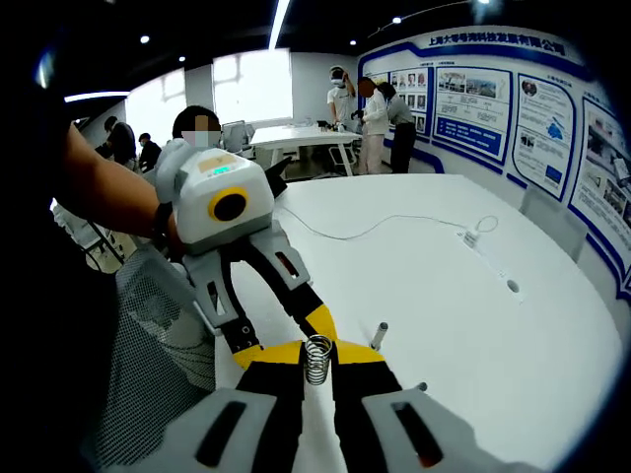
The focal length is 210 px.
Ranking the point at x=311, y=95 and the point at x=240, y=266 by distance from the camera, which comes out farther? the point at x=311, y=95
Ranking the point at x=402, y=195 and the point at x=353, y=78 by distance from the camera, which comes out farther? the point at x=353, y=78
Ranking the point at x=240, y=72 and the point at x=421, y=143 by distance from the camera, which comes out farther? the point at x=240, y=72
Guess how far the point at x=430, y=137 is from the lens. 235 centimetres
